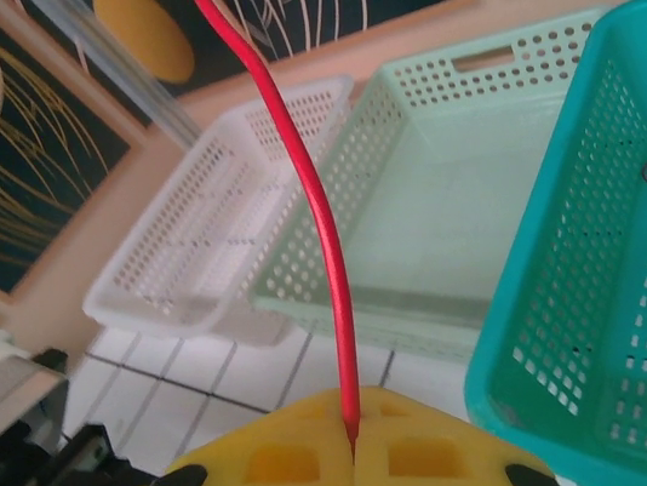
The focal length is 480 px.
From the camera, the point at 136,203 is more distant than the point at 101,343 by 15.4 cm.
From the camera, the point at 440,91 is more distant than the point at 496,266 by 15.0 cm.
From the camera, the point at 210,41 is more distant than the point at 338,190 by 19.9 cm.
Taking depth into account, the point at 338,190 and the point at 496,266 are 18.8 cm apart.
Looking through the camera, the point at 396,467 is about 6.8 cm away.
